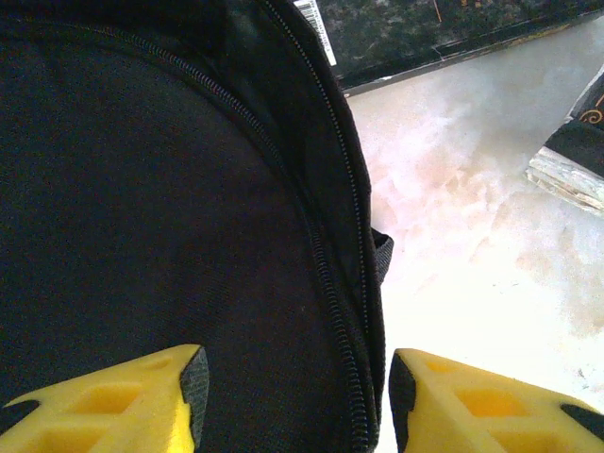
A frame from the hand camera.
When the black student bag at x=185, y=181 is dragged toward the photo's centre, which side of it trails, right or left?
left
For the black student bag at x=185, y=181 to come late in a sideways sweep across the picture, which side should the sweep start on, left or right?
right
